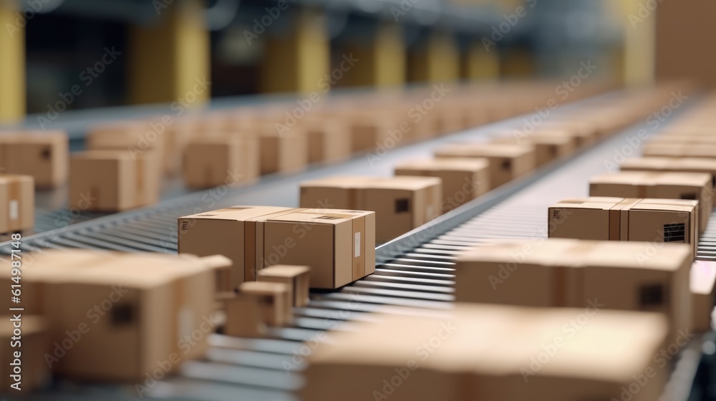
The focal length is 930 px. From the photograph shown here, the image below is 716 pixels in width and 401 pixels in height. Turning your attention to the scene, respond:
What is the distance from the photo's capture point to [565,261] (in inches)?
143

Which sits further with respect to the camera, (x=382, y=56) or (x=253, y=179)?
(x=382, y=56)

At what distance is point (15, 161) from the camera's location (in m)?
8.45

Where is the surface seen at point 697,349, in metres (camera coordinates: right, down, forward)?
(1.31, 0.57, 3.58)

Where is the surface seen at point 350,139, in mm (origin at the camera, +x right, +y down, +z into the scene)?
(-100, -807, 12391)

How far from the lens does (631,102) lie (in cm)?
1997

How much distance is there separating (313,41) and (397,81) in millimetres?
5476

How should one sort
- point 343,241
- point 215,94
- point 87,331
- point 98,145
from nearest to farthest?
point 87,331
point 343,241
point 98,145
point 215,94

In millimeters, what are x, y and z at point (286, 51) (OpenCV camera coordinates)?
(-1590, -3282, 20531)

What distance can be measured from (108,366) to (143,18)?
13720mm

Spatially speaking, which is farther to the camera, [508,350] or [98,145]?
[98,145]

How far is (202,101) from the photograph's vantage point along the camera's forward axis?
17.4m

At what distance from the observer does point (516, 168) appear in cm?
881

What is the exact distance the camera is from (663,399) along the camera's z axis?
9.69 feet

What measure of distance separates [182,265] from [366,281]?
1.48m

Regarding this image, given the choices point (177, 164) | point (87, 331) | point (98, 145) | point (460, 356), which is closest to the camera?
point (460, 356)

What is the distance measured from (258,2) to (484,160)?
10465 mm

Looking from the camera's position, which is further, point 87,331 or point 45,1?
point 45,1

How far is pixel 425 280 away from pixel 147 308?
201 cm

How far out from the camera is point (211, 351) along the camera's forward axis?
12.0ft

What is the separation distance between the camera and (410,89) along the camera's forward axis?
27.1m

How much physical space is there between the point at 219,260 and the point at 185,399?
0.98m

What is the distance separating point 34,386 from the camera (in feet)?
10.6
